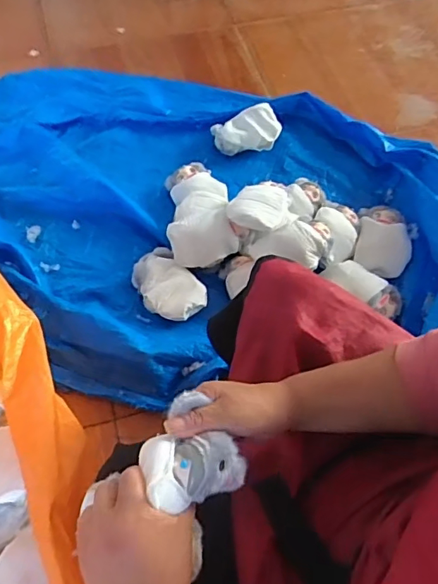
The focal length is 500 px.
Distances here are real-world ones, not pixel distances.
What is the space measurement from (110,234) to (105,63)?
706 millimetres

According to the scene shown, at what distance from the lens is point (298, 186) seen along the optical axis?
3.978 feet

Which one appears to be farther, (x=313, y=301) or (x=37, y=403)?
(x=37, y=403)

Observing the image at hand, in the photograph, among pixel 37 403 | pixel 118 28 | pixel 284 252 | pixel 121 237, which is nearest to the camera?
pixel 37 403

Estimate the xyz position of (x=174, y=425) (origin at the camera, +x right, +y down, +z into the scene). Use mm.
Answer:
(-40, 123, 452)

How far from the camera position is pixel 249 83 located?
1.58m

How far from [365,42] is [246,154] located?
659 millimetres

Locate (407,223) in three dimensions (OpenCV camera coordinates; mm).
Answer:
(446, -161, 1178)

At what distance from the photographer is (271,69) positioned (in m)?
1.55

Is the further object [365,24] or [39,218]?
[365,24]

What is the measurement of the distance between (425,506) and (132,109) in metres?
1.28

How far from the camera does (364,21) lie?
65.58 inches

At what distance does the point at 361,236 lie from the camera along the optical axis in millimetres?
1156

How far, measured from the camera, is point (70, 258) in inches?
45.23

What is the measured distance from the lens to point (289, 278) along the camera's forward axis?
577 mm

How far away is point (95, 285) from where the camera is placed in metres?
1.11

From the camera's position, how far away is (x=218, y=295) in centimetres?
110.5

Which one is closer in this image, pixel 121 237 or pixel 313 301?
pixel 313 301

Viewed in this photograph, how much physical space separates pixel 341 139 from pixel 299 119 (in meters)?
0.13

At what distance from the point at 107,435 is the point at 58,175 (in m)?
0.66

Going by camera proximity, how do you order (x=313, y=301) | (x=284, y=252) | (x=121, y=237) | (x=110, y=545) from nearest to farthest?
(x=110, y=545), (x=313, y=301), (x=284, y=252), (x=121, y=237)

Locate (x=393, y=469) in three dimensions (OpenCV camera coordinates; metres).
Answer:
(0.171, 0.174, 0.483)

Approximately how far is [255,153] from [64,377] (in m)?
0.74
